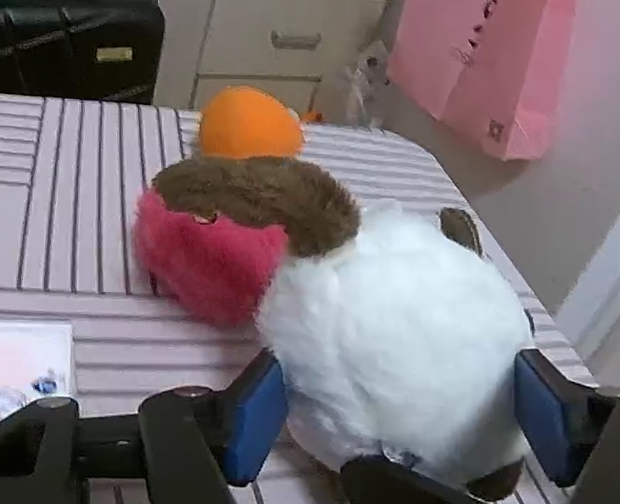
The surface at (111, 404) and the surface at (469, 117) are 30.2 inches apart.
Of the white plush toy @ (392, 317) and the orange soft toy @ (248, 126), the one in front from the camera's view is the white plush toy.
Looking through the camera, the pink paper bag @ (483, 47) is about 32.6 inches away.
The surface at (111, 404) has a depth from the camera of 7.3 inches.
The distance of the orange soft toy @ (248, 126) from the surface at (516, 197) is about 27.3 inches.
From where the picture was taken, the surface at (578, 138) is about 30.5 inches away.
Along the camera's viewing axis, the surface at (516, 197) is 35.0 inches out.
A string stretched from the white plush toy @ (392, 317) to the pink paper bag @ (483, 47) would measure 30.7 inches.
